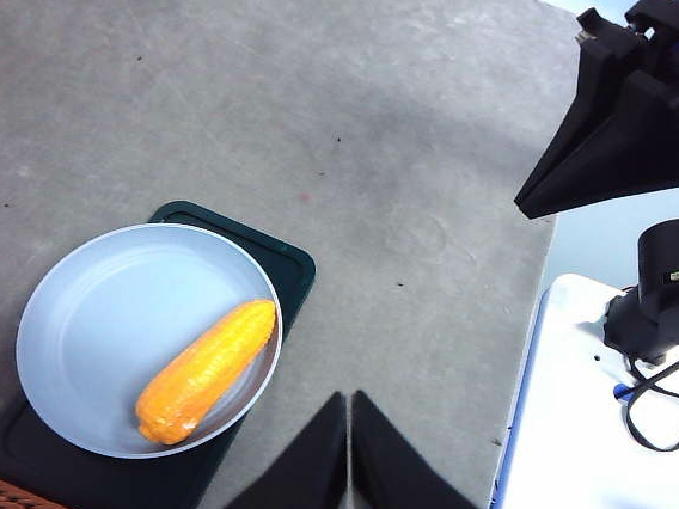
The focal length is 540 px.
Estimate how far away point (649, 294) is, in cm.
42.8
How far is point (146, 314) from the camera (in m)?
0.47
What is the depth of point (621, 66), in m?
0.23
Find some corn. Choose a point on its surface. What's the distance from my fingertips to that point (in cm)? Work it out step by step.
Where the fingertips would meet: pixel (354, 405), depth ~ 12.3 cm
Corn: pixel (188, 387), depth ~ 40.1 cm
Forward = object depth - fingertip depth = 40.1 - 12.3 = 27.8 cm
Right of the fingertips ~ -12.0 cm
Down from the fingertips ~ 5.3 cm
Straight-line distance = sqrt(forward**2 + right**2 + down**2) = sqrt(27.8**2 + (-12.0)**2 + 5.3**2) = 30.7 cm
